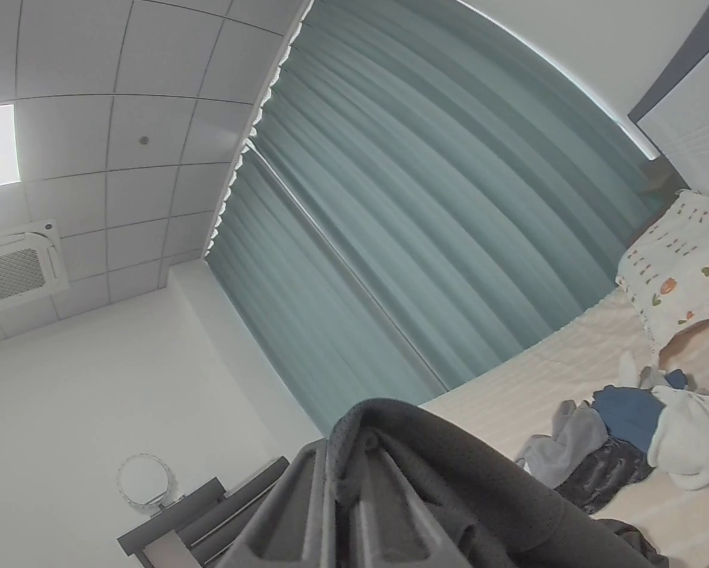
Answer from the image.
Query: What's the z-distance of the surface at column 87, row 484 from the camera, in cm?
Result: Close to 186.6 centimetres.
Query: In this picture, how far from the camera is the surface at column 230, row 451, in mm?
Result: About 2746 millimetres from the camera.
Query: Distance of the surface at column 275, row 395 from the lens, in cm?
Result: 302.1 centimetres, roughly.
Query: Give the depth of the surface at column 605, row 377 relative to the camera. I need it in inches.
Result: About 25.5 inches from the camera.
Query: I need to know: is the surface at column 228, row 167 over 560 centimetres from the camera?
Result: No.
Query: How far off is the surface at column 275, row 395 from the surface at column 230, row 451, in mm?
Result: ~749 millimetres
